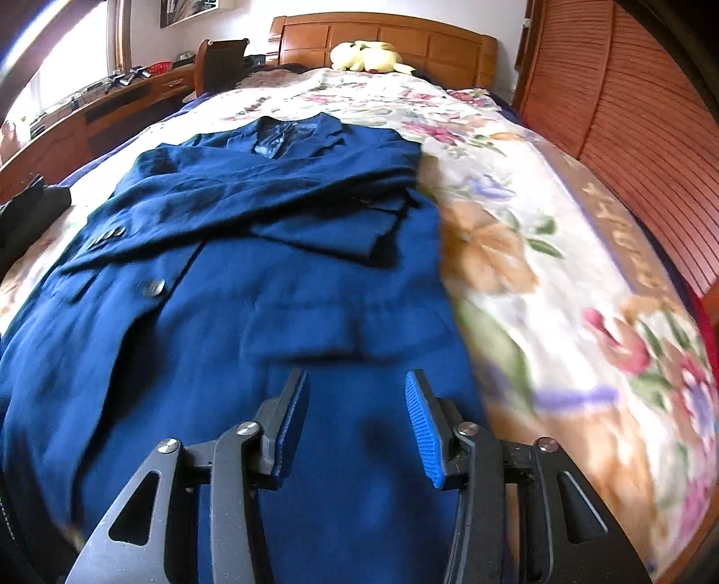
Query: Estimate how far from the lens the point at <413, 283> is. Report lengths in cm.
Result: It's 19.0cm away.
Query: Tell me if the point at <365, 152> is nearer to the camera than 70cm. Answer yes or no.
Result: Yes.
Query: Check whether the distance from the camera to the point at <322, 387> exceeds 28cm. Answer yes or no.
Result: No.
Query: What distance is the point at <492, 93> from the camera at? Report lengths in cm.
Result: Roughly 113.1cm.
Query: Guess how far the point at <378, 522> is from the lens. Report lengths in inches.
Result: Estimated at 3.7in.
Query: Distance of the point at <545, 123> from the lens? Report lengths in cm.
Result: Close to 76.1cm.
